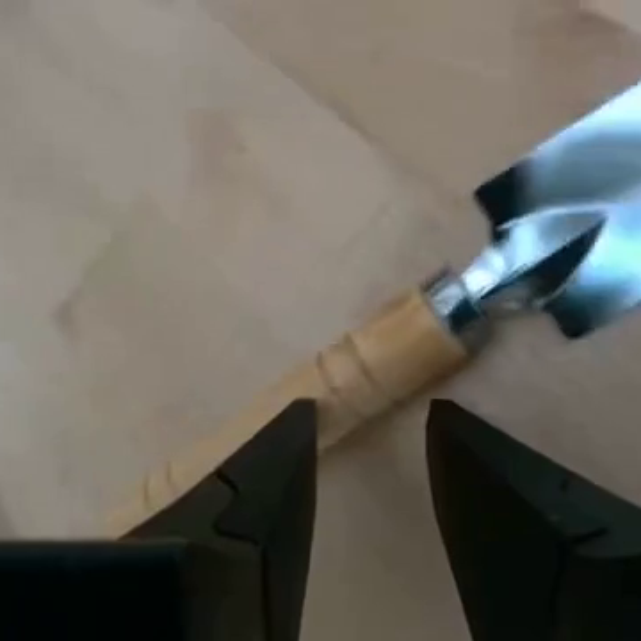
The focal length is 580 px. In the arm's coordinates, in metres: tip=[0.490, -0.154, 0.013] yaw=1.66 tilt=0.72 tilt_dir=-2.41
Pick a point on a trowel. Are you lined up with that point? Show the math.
Trowel: pixel (399, 348)
Spot straight below the gripper: (368, 422)
Gap right in the image ≈ 0.010 m
Gap up in the image ≈ 0.012 m
Image right, in the arm's axes = (cos(yaw), sin(yaw)) = (cos(1.66), sin(1.66)) = (-0.089, 0.996)
Image up, in the arm's axes = (-sin(yaw), cos(yaw)) = (-0.996, -0.089)
Move = gap right × image right + gap up × image up = 0.010 × (-0.089, 0.996) + 0.012 × (-0.996, -0.089) = (-0.013, 0.009) m
Target = tip + move = (0.490, -0.154) + (-0.013, 0.009) = (0.477, -0.145) m
Length of the move = √((-0.013)² + 0.009²) = 0.016 m
Lined up (within 0.02 m)? 0.016 < 0.02, so yes
